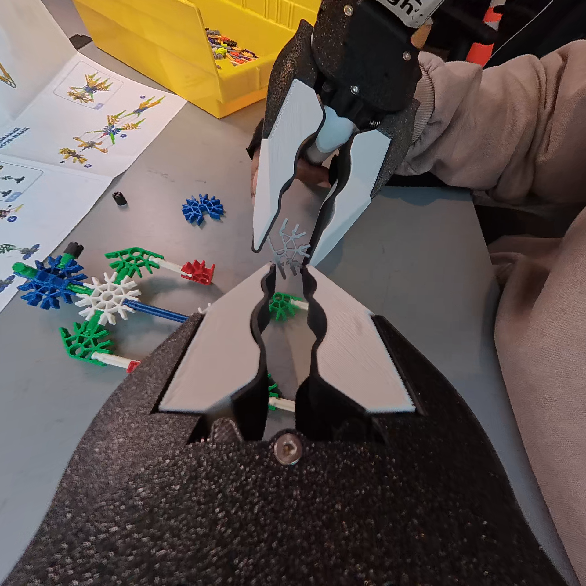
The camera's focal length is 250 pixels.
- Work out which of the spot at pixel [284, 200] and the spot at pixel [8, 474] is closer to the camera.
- the spot at pixel [8, 474]
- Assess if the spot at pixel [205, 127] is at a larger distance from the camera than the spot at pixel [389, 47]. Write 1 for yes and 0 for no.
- 1
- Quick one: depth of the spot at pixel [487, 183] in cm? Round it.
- 29 cm
